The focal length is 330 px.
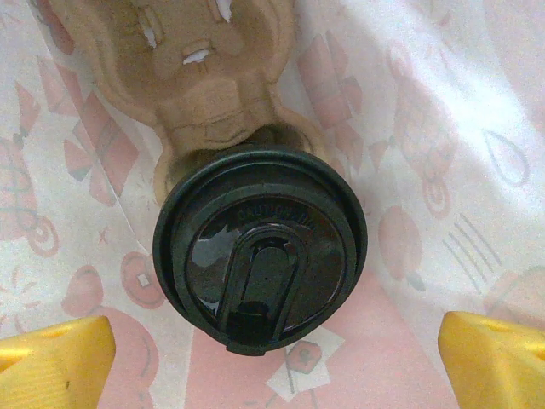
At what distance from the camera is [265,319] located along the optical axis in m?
0.115

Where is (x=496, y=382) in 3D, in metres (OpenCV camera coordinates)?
(0.049, 0.039, 0.072)

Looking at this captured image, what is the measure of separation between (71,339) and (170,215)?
0.043m

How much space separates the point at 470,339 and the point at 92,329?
95mm

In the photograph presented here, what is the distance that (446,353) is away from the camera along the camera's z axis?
0.091 m

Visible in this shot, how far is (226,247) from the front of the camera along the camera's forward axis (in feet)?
0.345

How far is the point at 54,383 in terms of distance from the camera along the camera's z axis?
0.070 m

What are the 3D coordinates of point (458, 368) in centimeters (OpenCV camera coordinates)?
(4.8, 4.3, 8.6)

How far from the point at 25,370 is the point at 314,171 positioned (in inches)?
3.54

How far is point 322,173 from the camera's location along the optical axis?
11.1 cm

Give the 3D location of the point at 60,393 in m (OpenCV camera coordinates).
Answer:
(-0.047, 0.041, 0.073)

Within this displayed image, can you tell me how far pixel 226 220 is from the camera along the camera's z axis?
4.05 inches

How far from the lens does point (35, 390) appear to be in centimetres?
6.5

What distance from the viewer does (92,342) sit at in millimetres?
84

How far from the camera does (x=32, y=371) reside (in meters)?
0.065
